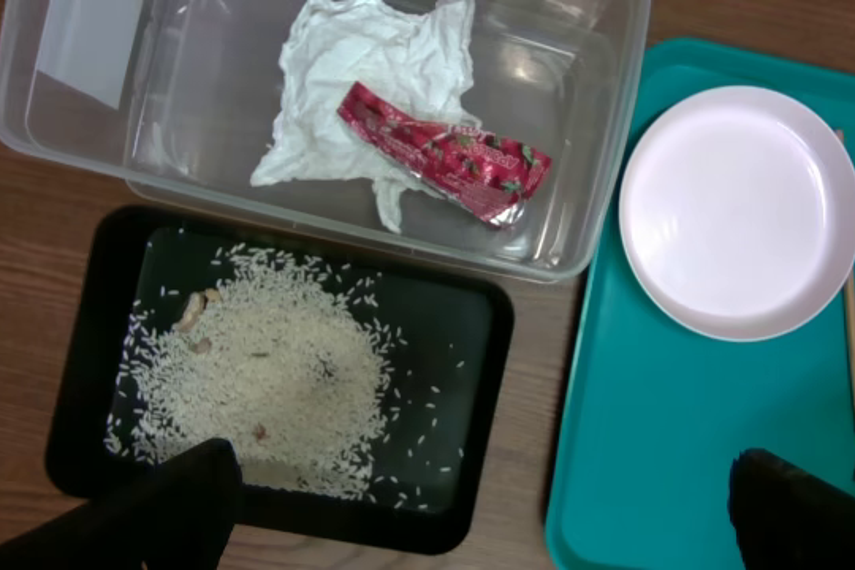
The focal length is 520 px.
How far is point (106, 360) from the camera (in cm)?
34.5
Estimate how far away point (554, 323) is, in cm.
38.5
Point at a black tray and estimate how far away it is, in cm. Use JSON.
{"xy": [452, 311], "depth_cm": 37.5}
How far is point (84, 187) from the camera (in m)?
0.35
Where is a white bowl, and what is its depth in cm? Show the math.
Position in the image: (741, 198)
Endpoints: (741, 87), (741, 339)
Apparent span = 339 - 87 = 252 px
Physical span: about 18.5 cm
Depth = focal length * physical span / apparent span = 520 * 18.5 / 252 = 38.2 cm
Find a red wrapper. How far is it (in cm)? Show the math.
Position in the image: (488, 171)
Endpoints: (343, 102), (530, 195)
Apparent span = sqrt((530 - 343)^2 + (195 - 102)^2) = 209 px
Physical span: about 13.2 cm
Depth = focal length * physical span / apparent span = 520 * 13.2 / 209 = 32.8 cm
